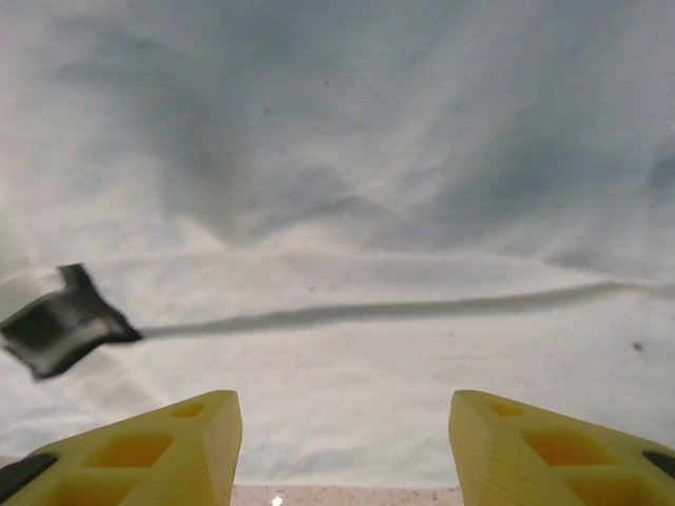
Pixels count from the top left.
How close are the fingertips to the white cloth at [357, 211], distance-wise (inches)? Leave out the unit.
2.2
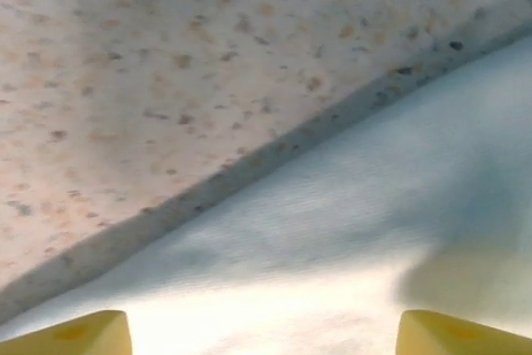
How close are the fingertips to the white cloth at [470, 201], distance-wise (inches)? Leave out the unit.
2.0
